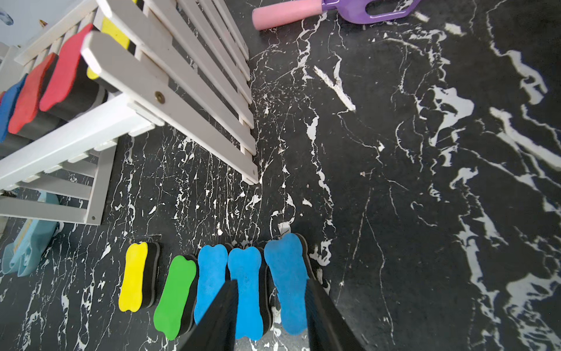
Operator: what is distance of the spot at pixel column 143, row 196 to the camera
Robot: It's 30.4 cm away.
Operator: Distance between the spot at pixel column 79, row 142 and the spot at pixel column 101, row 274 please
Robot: I'd say 25.7 cm.
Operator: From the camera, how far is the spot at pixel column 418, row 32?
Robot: The depth is 20.9 cm.
